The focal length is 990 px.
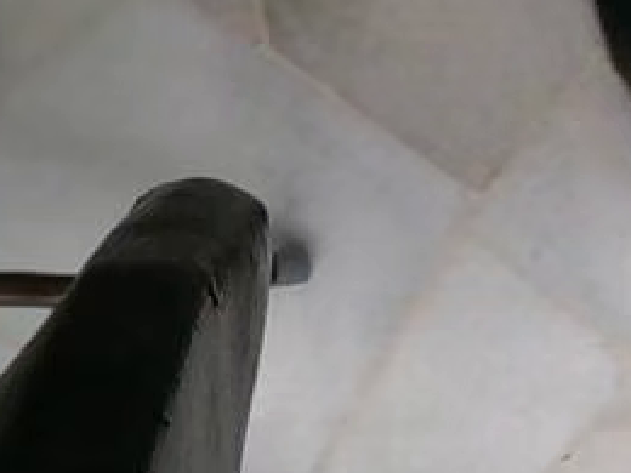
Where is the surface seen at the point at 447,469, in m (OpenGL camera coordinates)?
(0.094, -0.162, -0.698)

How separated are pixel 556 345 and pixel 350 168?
181 mm

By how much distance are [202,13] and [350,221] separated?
166 millimetres

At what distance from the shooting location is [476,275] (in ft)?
2.13

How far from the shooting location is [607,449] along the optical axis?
665mm

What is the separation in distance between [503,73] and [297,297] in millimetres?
207

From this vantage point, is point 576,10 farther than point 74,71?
No

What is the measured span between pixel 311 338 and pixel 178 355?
2.047ft

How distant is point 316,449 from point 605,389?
0.21 metres

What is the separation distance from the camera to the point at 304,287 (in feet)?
2.24

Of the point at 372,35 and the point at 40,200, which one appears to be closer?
the point at 372,35

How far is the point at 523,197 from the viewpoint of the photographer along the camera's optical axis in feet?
2.06

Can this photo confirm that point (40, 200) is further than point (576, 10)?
Yes

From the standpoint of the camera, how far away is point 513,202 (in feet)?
2.07

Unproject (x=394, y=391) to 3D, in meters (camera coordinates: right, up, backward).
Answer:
(0.056, -0.106, -0.689)

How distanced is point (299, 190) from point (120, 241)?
1.890 ft

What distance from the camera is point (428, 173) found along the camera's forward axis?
0.64 meters

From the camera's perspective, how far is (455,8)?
0.60m

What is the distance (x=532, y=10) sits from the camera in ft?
1.94

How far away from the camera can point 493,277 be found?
2.125ft

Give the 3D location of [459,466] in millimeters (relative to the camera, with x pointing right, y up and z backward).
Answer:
(102, -160, -695)
